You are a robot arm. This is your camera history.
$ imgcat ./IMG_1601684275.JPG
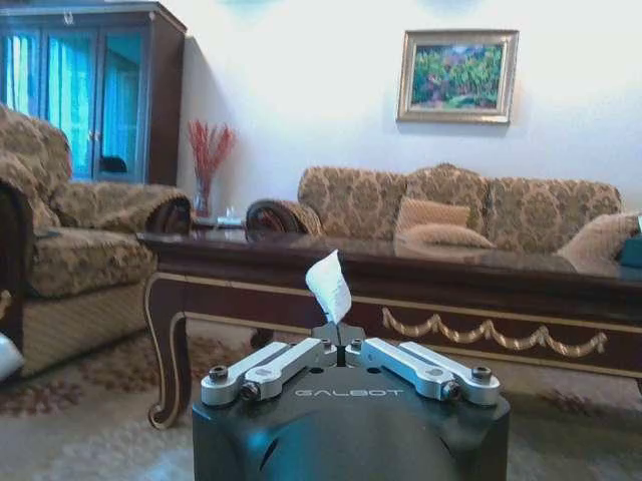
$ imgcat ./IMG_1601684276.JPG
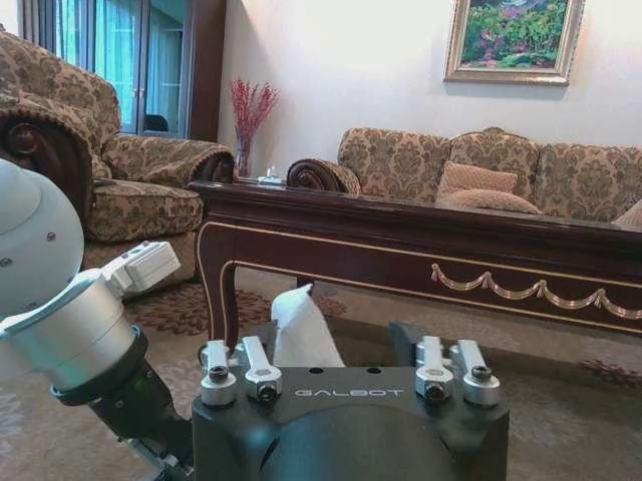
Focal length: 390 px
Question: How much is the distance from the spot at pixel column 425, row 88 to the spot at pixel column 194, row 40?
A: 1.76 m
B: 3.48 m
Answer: A: 1.76 m

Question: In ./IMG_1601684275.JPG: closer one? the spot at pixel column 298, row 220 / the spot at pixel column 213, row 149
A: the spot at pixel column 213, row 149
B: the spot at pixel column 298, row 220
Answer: B: the spot at pixel column 298, row 220

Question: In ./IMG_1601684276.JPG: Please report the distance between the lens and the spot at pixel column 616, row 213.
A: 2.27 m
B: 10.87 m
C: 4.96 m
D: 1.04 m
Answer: A: 2.27 m

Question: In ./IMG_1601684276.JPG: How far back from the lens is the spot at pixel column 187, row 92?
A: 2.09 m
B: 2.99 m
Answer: B: 2.99 m

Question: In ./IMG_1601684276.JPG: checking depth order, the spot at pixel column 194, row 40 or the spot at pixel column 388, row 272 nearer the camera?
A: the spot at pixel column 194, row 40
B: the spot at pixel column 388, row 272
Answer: B: the spot at pixel column 388, row 272

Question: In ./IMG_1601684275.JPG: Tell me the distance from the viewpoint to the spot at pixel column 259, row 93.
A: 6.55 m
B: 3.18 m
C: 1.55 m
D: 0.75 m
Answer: B: 3.18 m

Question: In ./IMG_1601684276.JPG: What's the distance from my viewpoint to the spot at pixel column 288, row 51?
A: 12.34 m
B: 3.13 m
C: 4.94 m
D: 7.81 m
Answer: B: 3.13 m

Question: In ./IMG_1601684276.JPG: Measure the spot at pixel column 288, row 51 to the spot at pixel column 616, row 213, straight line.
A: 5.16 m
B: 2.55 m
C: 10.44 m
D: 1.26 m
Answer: B: 2.55 m

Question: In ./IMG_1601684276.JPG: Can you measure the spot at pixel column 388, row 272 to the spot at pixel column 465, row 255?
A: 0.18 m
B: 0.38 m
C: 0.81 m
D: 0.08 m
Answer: A: 0.18 m

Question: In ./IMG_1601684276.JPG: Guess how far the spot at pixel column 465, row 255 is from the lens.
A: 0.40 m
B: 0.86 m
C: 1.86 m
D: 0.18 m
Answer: B: 0.86 m

